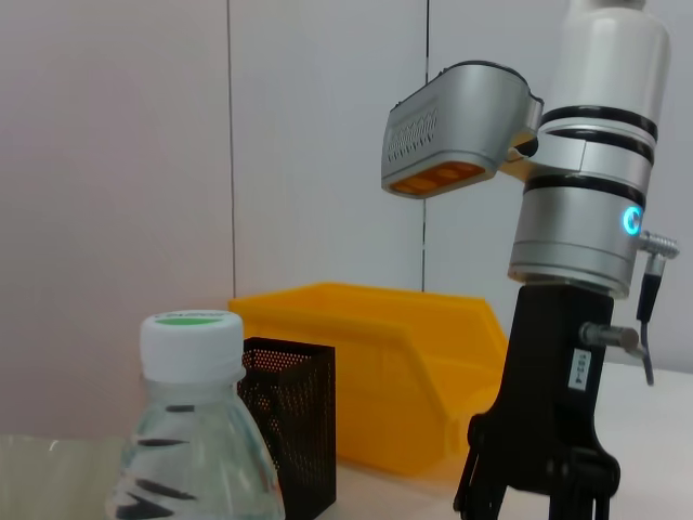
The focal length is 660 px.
How far does the spot at (630, 44) lie from the point of view of this shot? I need it in inches.

11.8

What is the depth value of the spot at (481, 255)? I need it in inches.

36.1

Nearer to camera: the spot at (662, 70), or the spot at (479, 354)?

spot at (662, 70)

Please tell me the depth of the spot at (135, 238) as seen from the camera. I need it in inches.

21.2

Give me the depth of the spot at (671, 485). I need it in inches.

19.0

